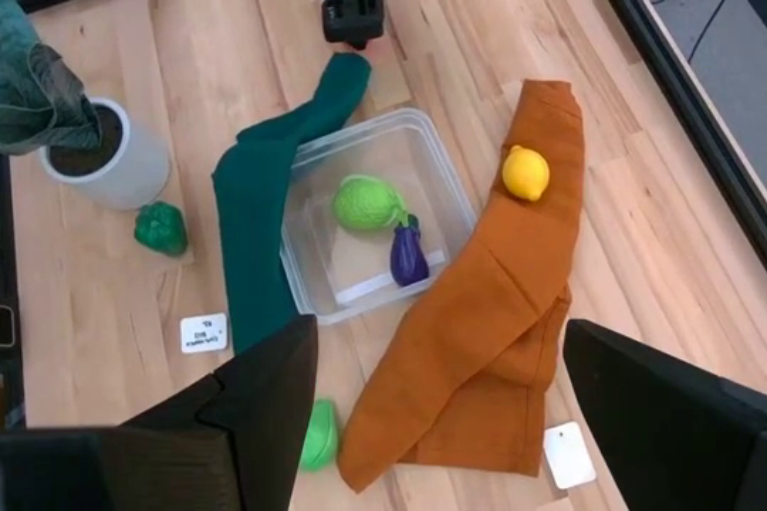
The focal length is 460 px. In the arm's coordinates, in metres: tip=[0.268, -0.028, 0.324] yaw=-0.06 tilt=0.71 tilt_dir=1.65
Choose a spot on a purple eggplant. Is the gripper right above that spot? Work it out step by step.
Purple eggplant: at (408, 253)
Spot straight below the gripper: (447, 400)
Error right in the image ≈ -0.031 m
Error up in the image ≈ 0.130 m
Image right, in the arm's axes = (cos(yaw), sin(yaw)) = (cos(-0.06), sin(-0.06)) = (0.998, -0.060)
Image up, in the arm's axes = (-sin(yaw), cos(yaw)) = (0.060, 0.998)
Move = error right × image right + error up × image up = -0.031 × (0.998, -0.060) + 0.130 × (0.060, 0.998) = (-0.023, 0.132) m
New position = tip + move = (0.268, -0.028) + (-0.023, 0.132) = (0.245, 0.104) m
Length of the move = √((-0.023)² + 0.132²) = 0.134 m
Lined up (within 0.02 m)? 0.134 ≥ 0.02, so no
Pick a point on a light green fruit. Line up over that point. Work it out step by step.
Light green fruit: at (364, 202)
Spot straight below the gripper: (447, 400)
Error right in the image ≈ -0.071 m
Error up in the image ≈ 0.178 m
Image right, in the arm's axes = (cos(yaw), sin(yaw)) = (cos(-0.06), sin(-0.06)) = (0.998, -0.060)
Image up, in the arm's axes = (-sin(yaw), cos(yaw)) = (0.060, 0.998)
Move = error right × image right + error up × image up = -0.071 × (0.998, -0.060) + 0.178 × (0.060, 0.998) = (-0.060, 0.182) m
New position = tip + move = (0.268, -0.028) + (-0.060, 0.182) = (0.208, 0.154) m
Length of the move = √((-0.060)² + 0.182²) = 0.192 m
Lined up before the move (within 0.02 m)? 0.192 ≥ 0.02, so no
